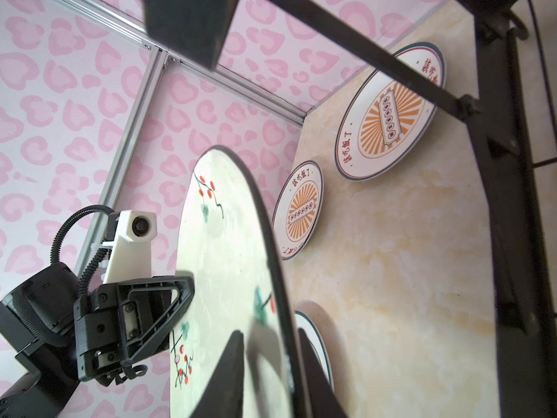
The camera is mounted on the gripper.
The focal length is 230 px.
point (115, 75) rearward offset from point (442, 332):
326mm
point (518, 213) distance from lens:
150mm
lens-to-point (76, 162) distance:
501mm
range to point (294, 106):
674mm
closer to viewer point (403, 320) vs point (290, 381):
point (290, 381)
